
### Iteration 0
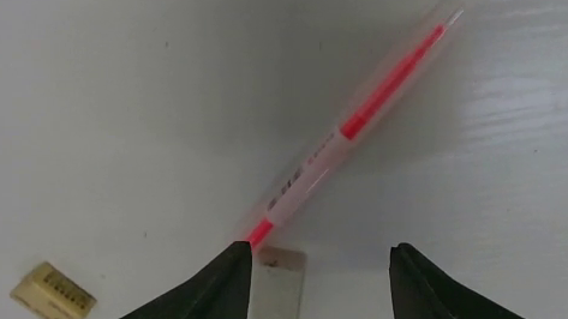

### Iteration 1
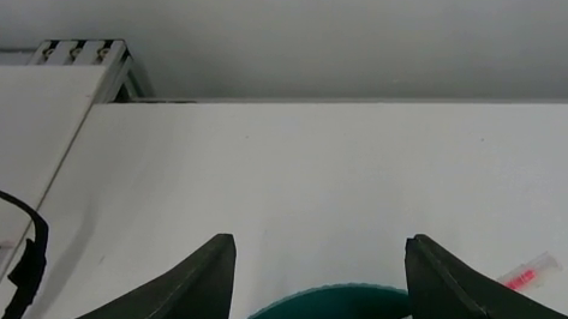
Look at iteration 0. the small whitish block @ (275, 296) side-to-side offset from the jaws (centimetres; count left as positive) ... +1.9
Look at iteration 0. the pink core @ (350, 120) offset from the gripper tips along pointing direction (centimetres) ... 3.6
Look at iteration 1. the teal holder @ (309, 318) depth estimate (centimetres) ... 21.8
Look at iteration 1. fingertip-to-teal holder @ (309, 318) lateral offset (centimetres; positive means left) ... +0.6
